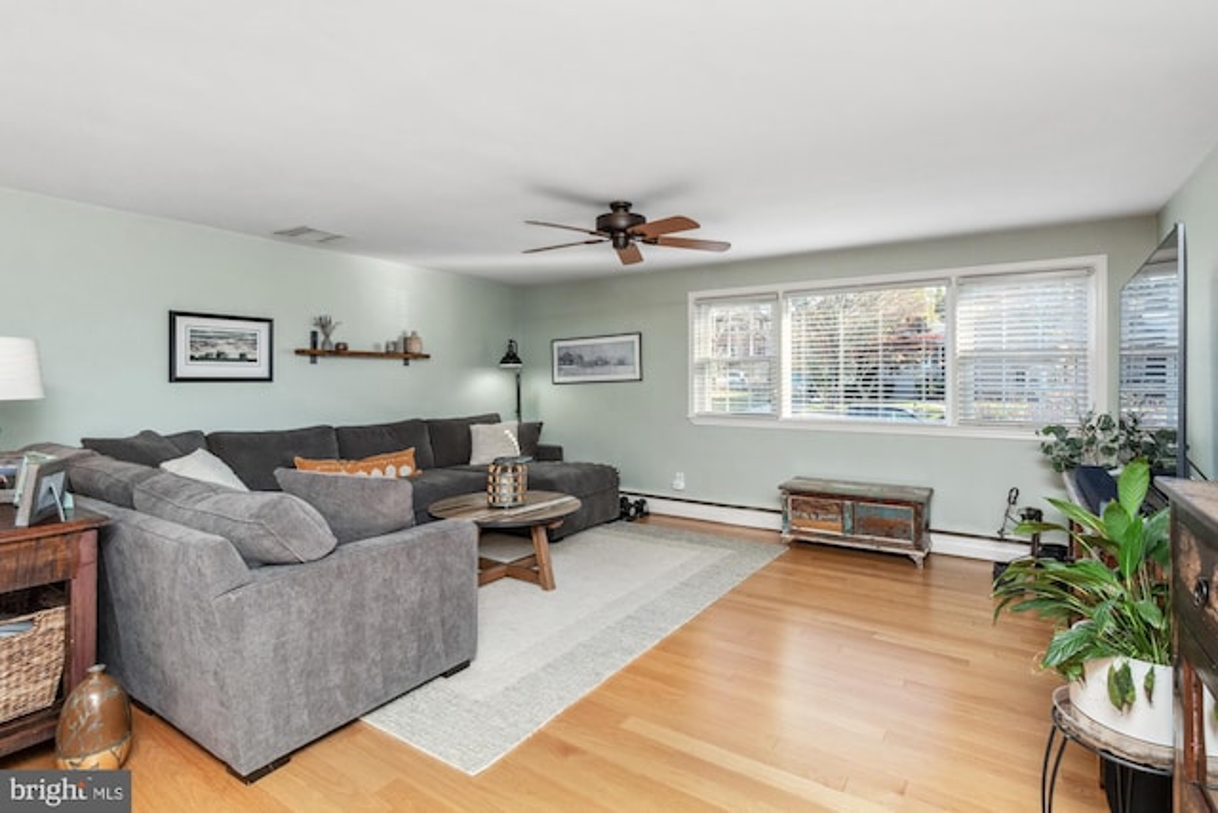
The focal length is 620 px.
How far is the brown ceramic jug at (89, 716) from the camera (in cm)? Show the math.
Opposite edges: (95, 664), (95, 769)
True size ≈ 31.8 cm
Apparent size = 769 - 664 = 105 px
Depth = focal length · true size / apparent size = 620 · 31.8 / 105 = 187.8 cm
